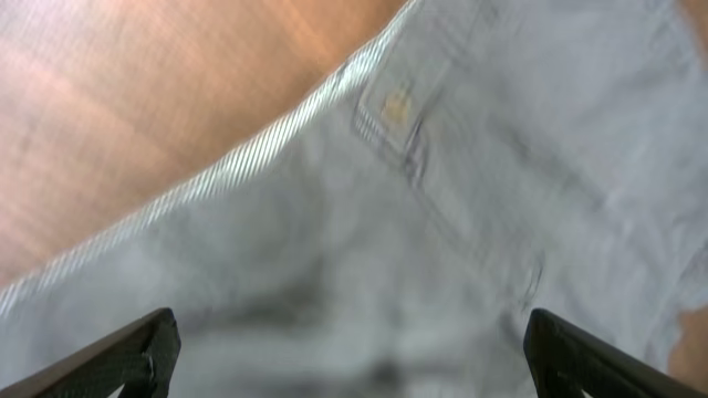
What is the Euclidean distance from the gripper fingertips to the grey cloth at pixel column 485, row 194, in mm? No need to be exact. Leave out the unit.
174

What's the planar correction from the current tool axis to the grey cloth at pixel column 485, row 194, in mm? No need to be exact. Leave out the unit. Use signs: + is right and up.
(88, -30)

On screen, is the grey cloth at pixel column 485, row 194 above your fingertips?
yes

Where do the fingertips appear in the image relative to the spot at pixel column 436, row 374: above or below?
above

